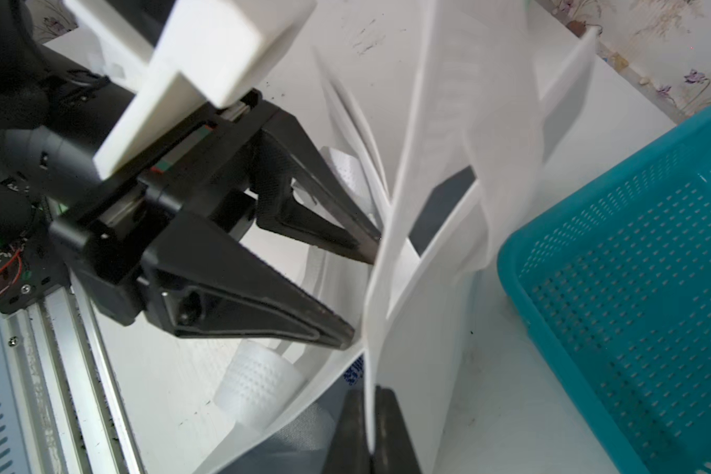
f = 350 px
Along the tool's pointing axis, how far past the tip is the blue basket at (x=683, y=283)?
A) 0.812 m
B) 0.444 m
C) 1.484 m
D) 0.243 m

D

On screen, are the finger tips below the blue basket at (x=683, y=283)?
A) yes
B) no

A

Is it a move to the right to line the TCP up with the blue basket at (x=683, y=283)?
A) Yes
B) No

A

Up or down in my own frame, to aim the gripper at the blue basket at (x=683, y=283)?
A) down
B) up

A

